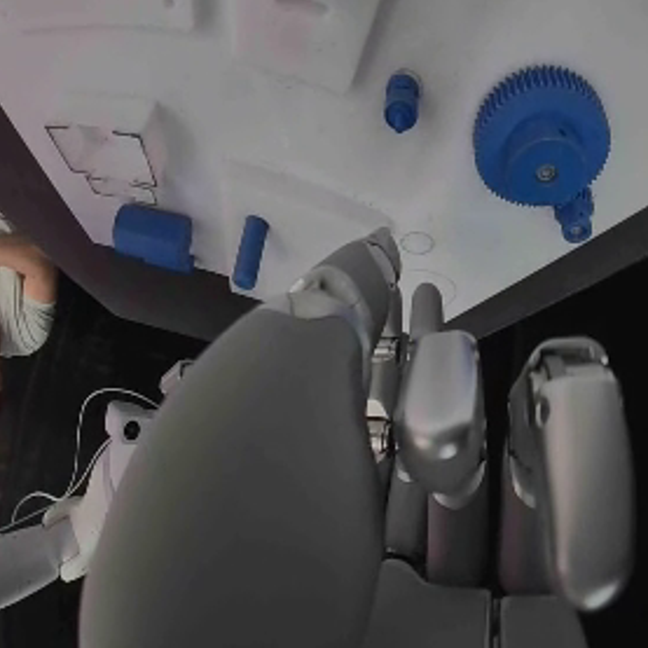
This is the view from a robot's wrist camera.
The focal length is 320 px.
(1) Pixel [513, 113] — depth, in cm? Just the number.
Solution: 10.6
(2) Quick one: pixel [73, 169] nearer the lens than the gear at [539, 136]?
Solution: no
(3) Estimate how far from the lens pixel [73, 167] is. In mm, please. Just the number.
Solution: 154
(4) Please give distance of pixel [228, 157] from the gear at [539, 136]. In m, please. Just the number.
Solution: 0.157
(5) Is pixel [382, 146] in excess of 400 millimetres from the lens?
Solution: no
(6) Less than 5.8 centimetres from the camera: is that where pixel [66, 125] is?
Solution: no
